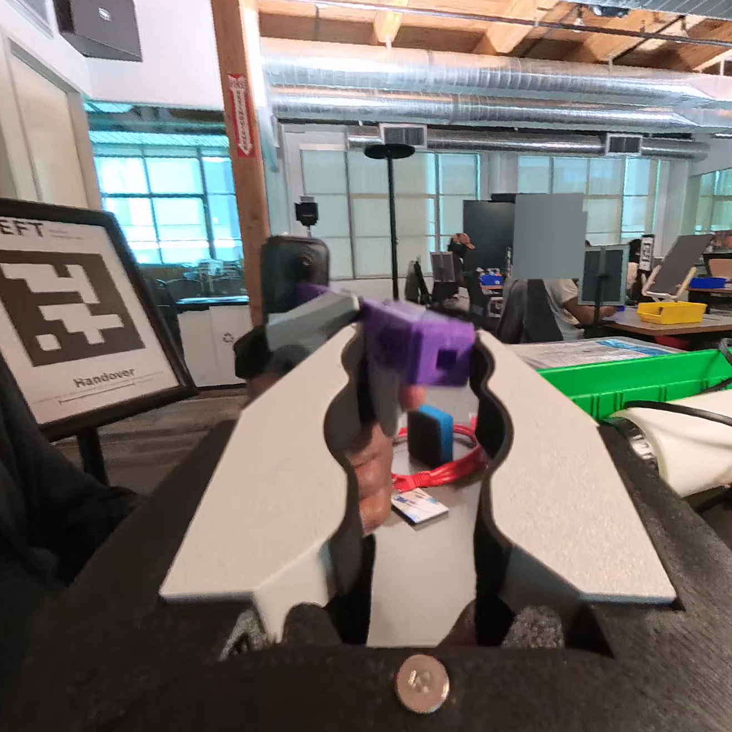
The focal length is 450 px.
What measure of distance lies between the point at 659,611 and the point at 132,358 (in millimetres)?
736

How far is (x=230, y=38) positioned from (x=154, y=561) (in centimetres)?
345.1

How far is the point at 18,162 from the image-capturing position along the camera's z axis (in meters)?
2.92

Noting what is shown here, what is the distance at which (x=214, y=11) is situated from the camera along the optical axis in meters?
2.79

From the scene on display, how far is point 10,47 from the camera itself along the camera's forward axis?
9.952 ft

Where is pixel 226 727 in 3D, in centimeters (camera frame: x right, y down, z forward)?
(-1.4, 3.8, 4.8)

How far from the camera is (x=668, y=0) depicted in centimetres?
260.3

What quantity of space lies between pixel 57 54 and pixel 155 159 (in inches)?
65.87

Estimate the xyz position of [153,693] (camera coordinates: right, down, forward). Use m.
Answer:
(-0.024, 0.039, 0.056)

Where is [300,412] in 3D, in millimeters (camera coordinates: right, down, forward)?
(-13, 10, 99)

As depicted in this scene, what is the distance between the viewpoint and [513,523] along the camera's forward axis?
71 millimetres

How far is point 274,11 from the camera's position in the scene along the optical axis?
4.43 metres

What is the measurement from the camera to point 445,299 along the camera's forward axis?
4711 millimetres

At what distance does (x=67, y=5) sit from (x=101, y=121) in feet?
4.03

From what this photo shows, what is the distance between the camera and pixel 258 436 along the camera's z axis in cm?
9.3

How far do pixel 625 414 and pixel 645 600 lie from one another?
29.5 centimetres

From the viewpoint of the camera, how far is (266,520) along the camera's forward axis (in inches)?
2.97

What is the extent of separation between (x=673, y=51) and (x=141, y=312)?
623.8 cm
